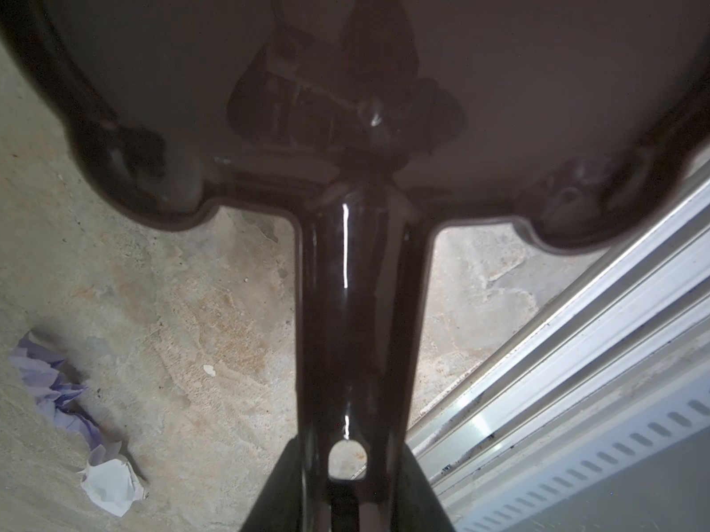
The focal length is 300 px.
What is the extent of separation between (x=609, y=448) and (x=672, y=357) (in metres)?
0.071

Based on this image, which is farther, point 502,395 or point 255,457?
point 255,457

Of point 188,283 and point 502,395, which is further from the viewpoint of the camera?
point 502,395

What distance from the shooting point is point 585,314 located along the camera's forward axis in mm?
148

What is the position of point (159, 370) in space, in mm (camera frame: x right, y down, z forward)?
(-120, 61, 174)

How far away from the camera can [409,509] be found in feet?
0.195

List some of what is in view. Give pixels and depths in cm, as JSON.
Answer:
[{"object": "lilac scrap", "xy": [54, 387], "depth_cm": 15.9}]

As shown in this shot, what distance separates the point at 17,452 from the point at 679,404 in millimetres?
463

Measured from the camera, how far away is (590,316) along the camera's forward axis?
0.487 feet

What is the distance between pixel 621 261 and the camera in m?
0.135

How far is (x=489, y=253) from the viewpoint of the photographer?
0.136 m

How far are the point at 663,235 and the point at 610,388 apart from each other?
8.3 cm

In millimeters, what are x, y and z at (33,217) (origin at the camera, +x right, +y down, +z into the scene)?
(-149, -21, 132)

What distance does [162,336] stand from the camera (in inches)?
6.36

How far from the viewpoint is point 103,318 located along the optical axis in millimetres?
157

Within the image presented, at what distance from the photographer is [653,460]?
18.9 centimetres

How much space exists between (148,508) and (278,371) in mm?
226

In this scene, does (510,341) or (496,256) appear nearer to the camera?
(496,256)
